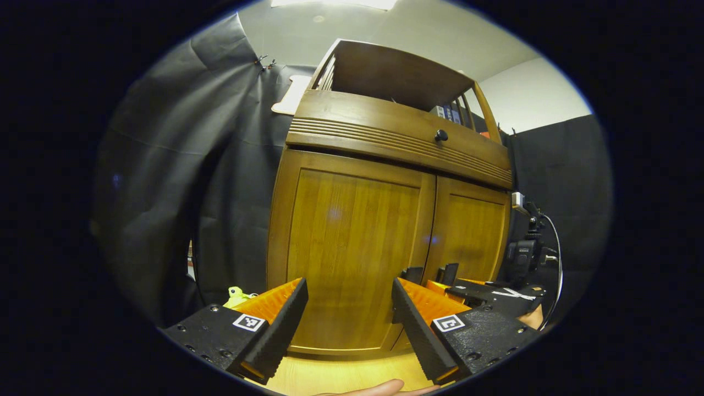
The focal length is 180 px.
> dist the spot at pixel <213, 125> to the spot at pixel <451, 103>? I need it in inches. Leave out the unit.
40.3
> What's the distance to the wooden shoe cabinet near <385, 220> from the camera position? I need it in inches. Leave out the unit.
11.0
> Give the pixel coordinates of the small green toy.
<236, 297>
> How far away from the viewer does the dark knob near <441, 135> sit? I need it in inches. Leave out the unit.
11.3
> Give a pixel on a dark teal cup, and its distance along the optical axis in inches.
not in frame
